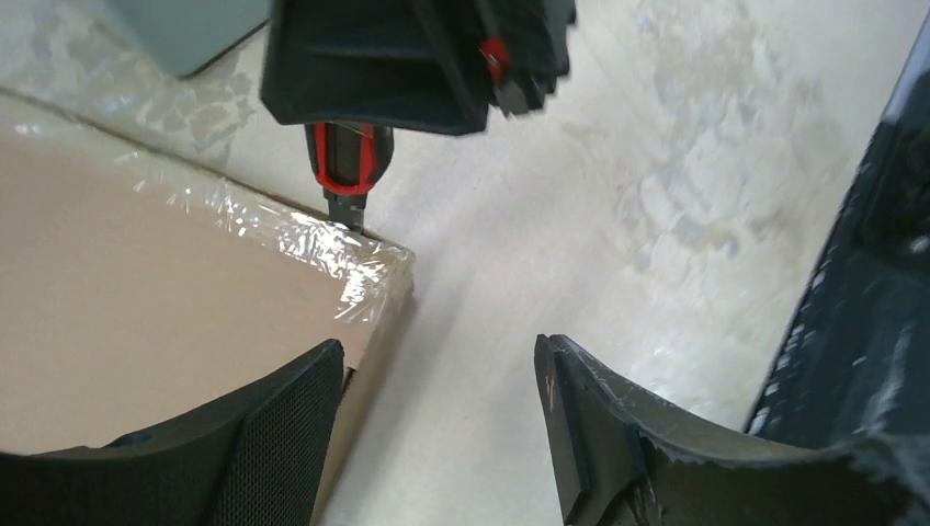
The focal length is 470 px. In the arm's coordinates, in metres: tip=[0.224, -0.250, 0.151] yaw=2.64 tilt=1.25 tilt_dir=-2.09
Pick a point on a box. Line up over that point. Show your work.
Box: at (132, 308)
Spot straight below the gripper: (444, 401)
Gap right in the picture ≈ -0.148 m
Gap up in the picture ≈ 0.032 m
Picture right, in the arm's axes = (cos(yaw), sin(yaw)) = (cos(2.64), sin(2.64)) = (-0.877, 0.481)
Picture up, in the arm's axes = (-sin(yaw), cos(yaw)) = (-0.481, -0.877)
Move = gap right * picture right + gap up * picture up = -0.148 * (-0.877, 0.481) + 0.032 * (-0.481, -0.877) = (0.114, -0.099) m
New position = tip + move = (0.224, -0.250) + (0.114, -0.099) = (0.338, -0.349) m
Distance to move = sqrt(0.114^2 + (-0.099)^2) = 0.151 m
Lined up before the move (within 0.02 m)? 0.151 >= 0.02, so no
